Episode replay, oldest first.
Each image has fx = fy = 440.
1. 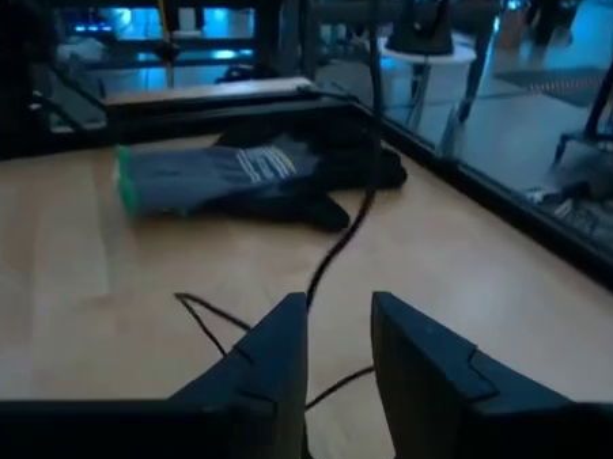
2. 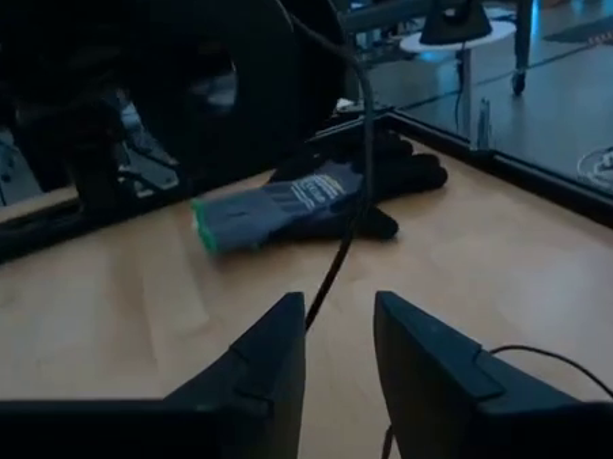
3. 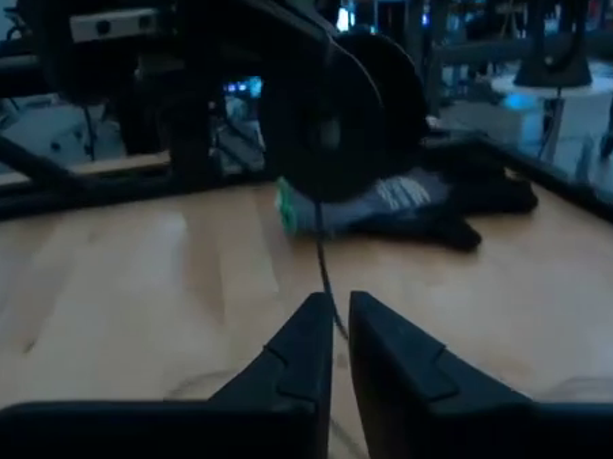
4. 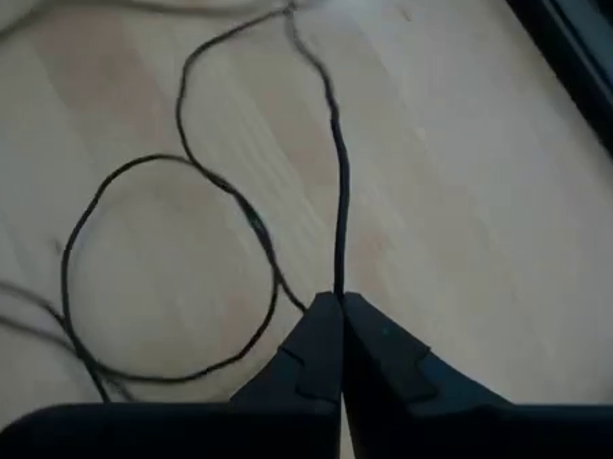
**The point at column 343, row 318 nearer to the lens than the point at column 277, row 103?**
Yes

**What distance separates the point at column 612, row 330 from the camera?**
259 mm or so.

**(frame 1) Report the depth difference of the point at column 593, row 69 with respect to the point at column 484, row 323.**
Roughly 3801 mm farther from the camera.

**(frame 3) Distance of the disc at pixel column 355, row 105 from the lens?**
About 191 mm from the camera.

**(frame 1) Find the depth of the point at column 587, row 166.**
Maybe 2365 mm.

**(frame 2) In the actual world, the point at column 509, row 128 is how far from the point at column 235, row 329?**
~2439 mm

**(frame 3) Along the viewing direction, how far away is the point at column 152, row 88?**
Approximately 215 mm.

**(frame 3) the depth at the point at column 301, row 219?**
Approximately 385 mm.

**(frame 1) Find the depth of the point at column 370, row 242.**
Its depth is about 329 mm.

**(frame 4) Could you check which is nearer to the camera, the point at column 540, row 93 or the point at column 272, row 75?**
Closer: the point at column 272, row 75

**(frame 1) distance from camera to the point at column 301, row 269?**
The depth is 297 mm.

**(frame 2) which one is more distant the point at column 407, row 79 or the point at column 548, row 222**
The point at column 407, row 79 is farther.

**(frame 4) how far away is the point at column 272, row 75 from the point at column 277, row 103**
Estimated: 18 mm.

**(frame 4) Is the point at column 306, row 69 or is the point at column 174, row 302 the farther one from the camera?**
Farther: the point at column 306, row 69

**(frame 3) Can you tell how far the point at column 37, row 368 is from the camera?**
The camera is 279 mm from the point at column 37, row 368.

